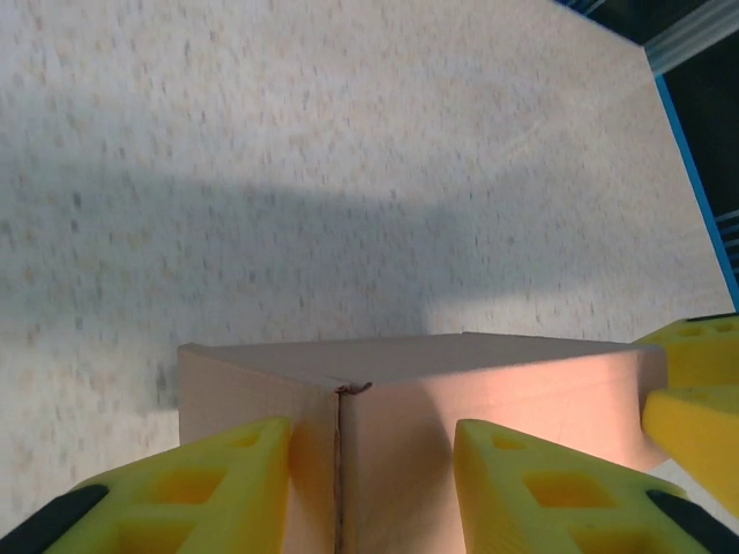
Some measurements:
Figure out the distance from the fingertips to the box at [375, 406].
about 14 millimeters

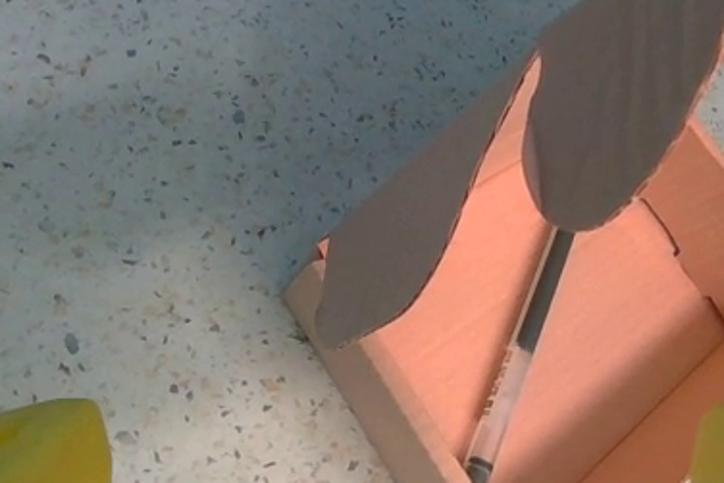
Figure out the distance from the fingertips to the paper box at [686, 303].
about 223 millimeters

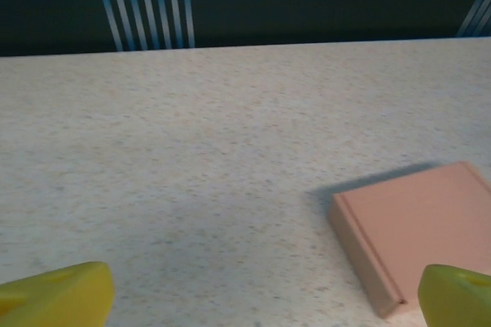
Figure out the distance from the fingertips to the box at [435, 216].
about 239 millimeters

